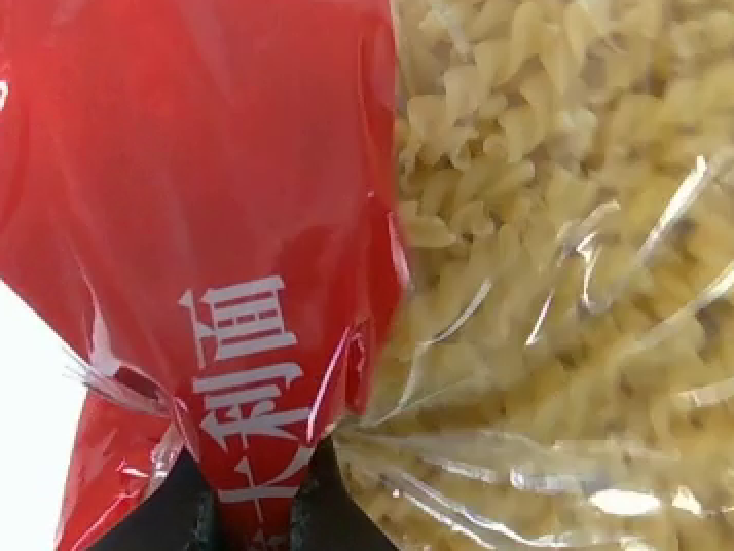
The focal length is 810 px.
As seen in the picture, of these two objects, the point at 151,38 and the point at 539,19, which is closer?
the point at 151,38

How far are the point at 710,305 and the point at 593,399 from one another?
29 mm

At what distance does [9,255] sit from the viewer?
4.49 inches

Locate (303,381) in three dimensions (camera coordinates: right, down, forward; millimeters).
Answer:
(-9, 14, 109)

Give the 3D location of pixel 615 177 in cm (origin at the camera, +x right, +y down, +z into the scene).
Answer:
(4.5, -1.7, 15.2)

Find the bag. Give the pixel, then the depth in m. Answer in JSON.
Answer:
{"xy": [609, 233], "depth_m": 0.155}

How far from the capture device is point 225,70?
112mm

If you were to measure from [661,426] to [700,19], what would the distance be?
0.260ft

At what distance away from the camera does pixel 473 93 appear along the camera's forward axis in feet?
0.47

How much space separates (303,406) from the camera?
109 mm

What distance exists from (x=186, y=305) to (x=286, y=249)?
15mm

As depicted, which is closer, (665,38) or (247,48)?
(247,48)

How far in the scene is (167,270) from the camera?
0.11m

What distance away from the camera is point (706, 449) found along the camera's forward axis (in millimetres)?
174

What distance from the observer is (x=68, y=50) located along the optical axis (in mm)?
114

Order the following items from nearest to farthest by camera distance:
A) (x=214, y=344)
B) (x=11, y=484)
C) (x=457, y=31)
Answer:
(x=214, y=344) < (x=457, y=31) < (x=11, y=484)

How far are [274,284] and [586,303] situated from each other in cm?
7.4

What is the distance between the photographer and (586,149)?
0.15 m
